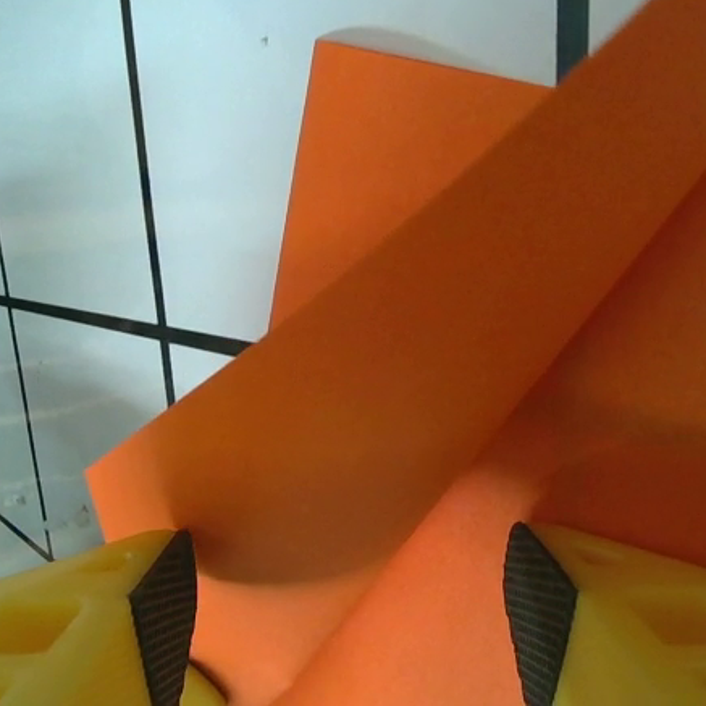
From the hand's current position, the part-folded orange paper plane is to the right.
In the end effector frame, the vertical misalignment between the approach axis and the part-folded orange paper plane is 3.8 cm up.
